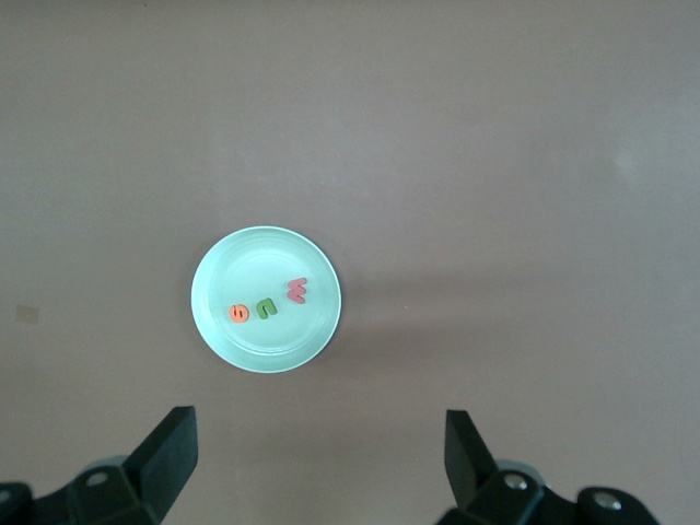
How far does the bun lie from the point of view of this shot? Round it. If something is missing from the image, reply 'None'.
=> None
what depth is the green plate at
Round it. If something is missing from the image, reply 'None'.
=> about 0.58 m
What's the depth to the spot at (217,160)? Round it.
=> about 0.56 m
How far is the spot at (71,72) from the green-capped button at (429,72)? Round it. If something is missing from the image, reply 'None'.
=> None
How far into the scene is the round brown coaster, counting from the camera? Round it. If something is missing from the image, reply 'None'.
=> None
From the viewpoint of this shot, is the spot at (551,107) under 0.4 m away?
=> no
